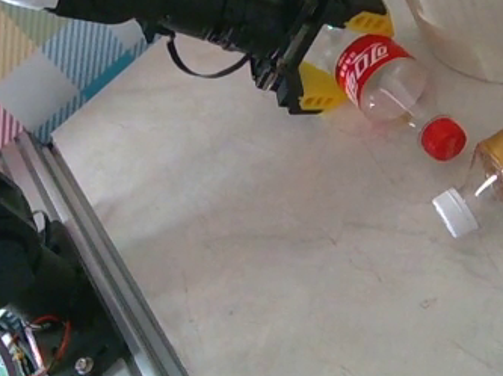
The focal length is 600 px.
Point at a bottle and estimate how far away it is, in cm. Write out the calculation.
Location: (378, 73)
Edges: (367, 117), (416, 61)
Size in the image = sqrt((416 - 367)^2 + (117 - 61)^2) = 74 px
Real size ≈ 6.0 cm
Distance = focal length * real size / size in the image = 600 * 6.0 / 74 = 48.6 cm
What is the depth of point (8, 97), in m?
0.775
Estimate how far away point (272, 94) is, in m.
0.611
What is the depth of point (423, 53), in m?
0.544
